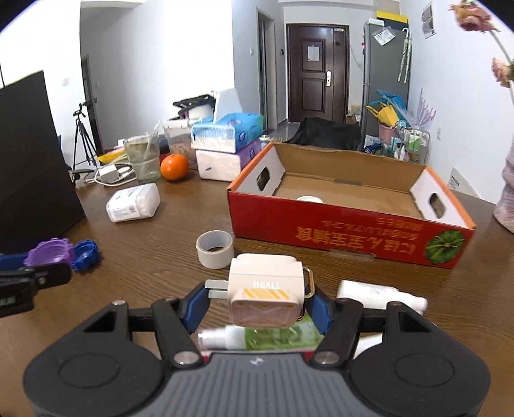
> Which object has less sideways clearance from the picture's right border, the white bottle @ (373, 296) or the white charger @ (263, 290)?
The white bottle
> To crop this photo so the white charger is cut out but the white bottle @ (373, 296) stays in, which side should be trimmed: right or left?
Left
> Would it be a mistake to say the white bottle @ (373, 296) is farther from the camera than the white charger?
No
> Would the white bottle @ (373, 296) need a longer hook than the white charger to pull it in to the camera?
Yes
